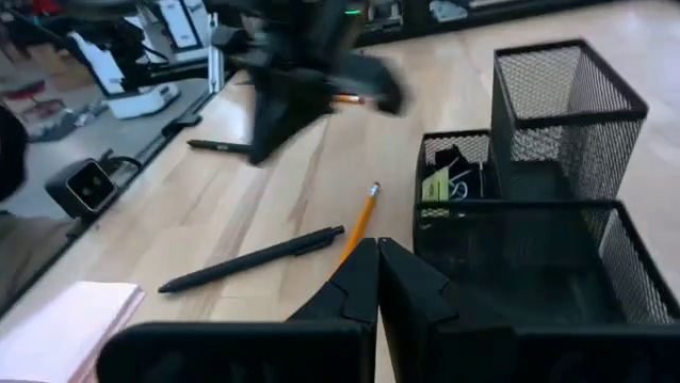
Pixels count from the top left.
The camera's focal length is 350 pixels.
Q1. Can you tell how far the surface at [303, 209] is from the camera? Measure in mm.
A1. ~301 millimeters

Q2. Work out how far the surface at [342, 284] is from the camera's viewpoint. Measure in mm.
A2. ~72 millimeters

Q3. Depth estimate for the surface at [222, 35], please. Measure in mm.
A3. ~280 millimeters

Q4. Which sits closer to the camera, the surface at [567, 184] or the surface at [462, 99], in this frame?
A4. The surface at [567, 184]

